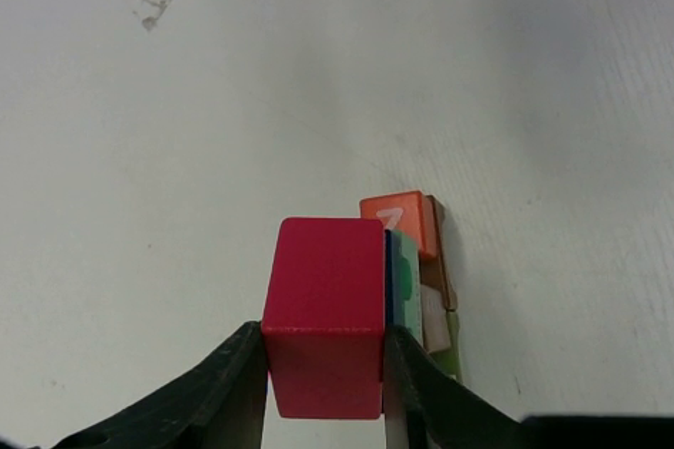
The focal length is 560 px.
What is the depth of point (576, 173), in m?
0.296
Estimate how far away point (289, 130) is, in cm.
35.2
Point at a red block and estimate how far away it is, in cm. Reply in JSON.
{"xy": [324, 315], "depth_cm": 14.5}
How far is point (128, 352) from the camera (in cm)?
37.7
